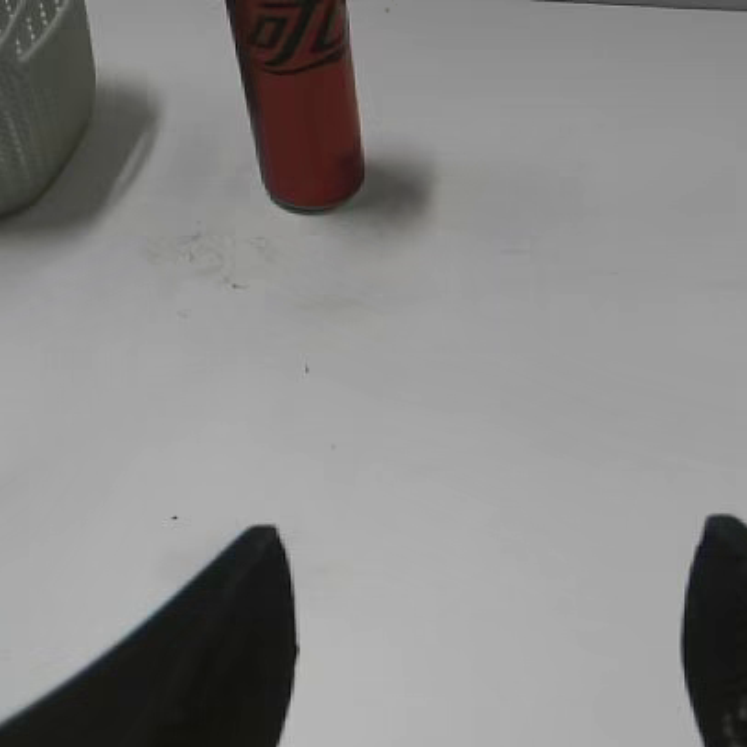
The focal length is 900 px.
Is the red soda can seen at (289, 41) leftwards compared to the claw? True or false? True
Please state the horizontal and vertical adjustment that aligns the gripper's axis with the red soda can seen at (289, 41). Left: 8.4 centimeters, up: 5.5 centimeters
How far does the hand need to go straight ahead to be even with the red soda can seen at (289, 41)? About 33.1 centimeters
